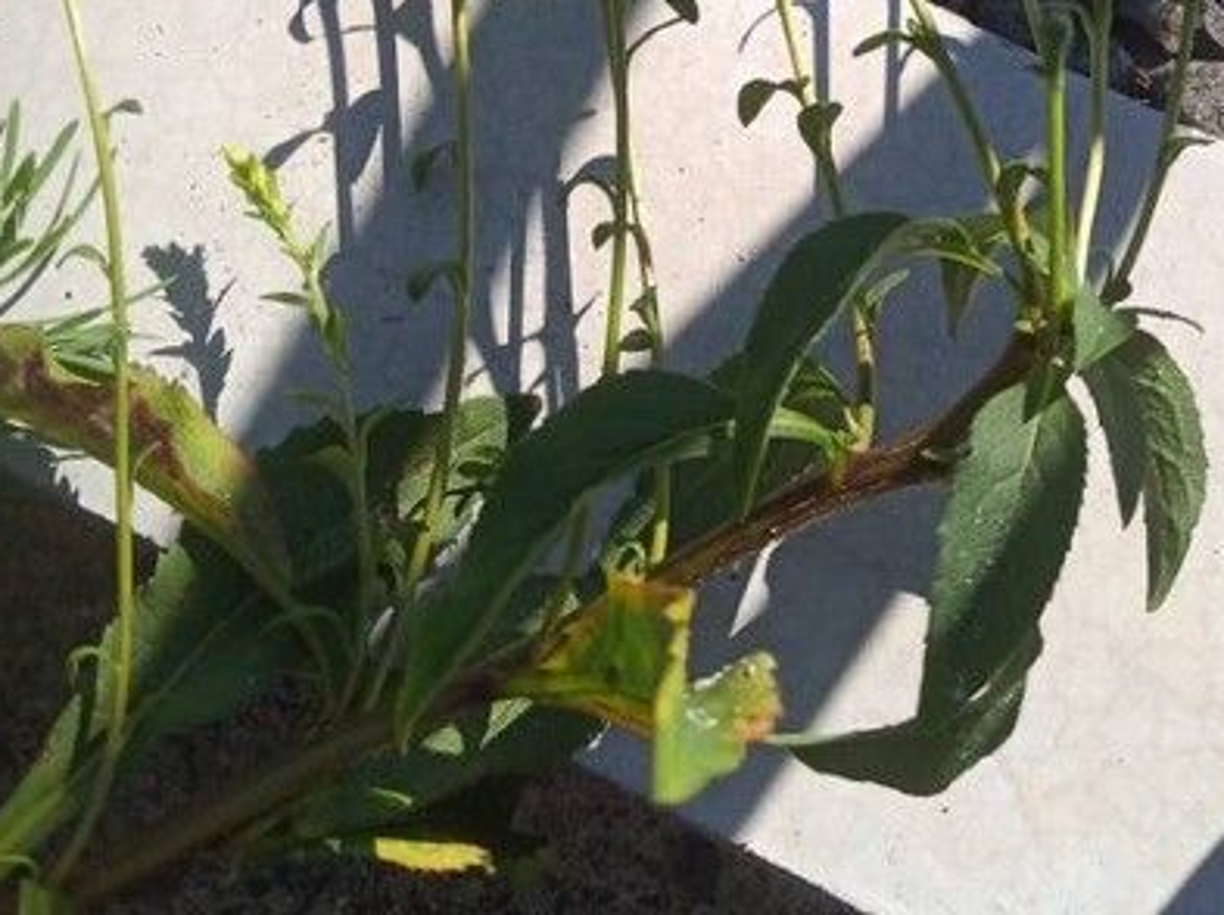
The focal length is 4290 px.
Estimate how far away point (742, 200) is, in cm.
104.5
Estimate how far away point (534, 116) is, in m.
1.053
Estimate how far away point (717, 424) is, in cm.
88.9
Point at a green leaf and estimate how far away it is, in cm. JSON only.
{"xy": [982, 595], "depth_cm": 86.8}
